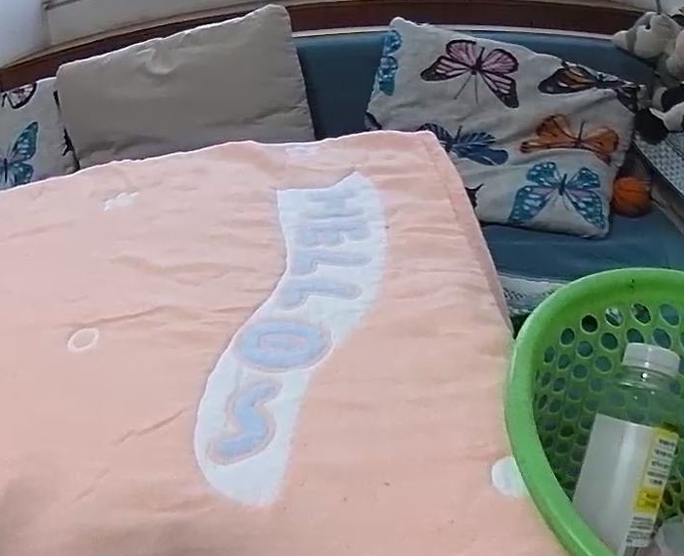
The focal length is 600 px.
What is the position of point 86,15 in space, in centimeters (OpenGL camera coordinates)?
(-95.3, 103.3, -197.4)

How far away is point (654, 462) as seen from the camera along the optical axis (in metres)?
0.338

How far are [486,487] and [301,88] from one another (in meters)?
1.217

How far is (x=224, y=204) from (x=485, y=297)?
28.6 centimetres

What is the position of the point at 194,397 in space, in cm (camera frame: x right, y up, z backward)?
(-8.3, -6.4, -32.4)

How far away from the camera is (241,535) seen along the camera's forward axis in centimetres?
23.9

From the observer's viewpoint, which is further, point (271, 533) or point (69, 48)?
point (69, 48)

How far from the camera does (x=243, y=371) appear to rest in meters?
0.342

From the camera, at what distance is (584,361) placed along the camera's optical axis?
38.2 cm

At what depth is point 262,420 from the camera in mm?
303

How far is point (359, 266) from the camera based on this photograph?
0.436 metres

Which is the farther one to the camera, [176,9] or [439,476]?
[176,9]

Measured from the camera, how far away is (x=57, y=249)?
534mm

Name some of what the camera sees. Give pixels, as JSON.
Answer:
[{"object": "clear plastic bottle", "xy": [623, 450]}]

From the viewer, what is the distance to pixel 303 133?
1.354m

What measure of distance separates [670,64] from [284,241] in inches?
46.89

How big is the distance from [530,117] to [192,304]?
40.86 inches

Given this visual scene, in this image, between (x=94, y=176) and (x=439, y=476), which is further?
(x=94, y=176)
